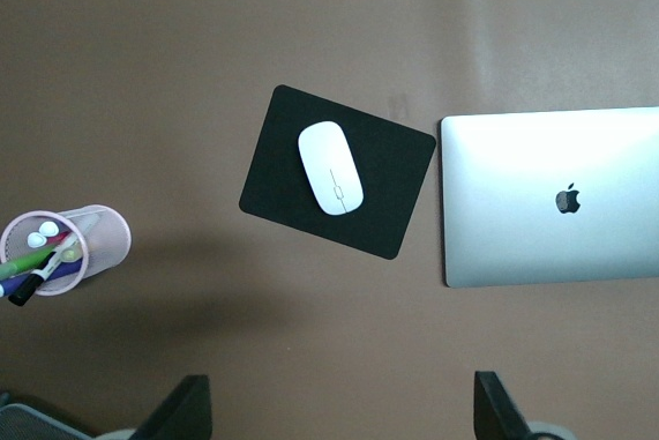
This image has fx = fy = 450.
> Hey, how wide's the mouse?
around 5.7 centimeters
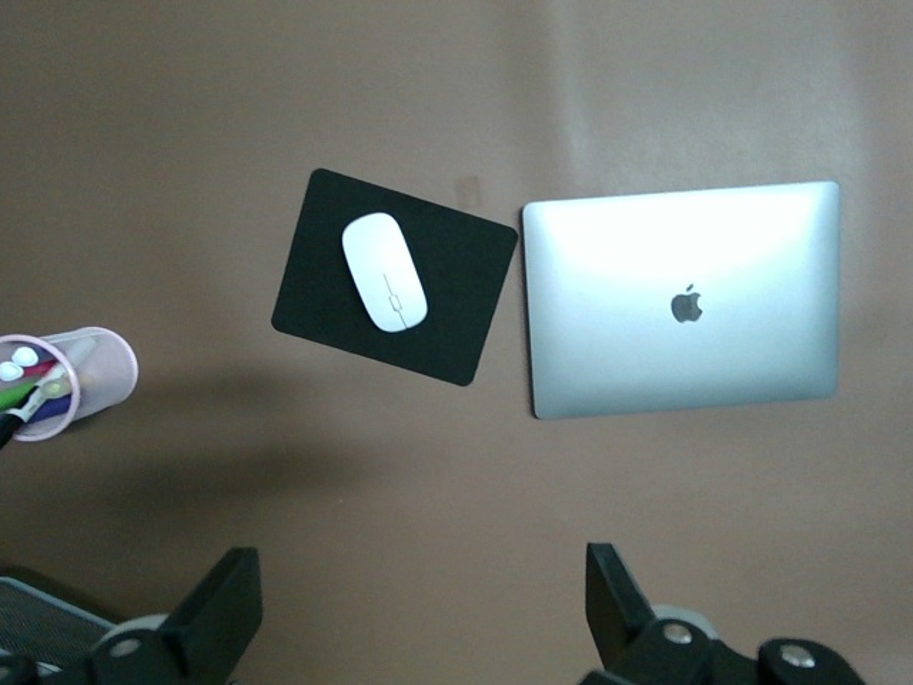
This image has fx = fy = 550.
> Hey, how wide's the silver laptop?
around 20.8 centimeters
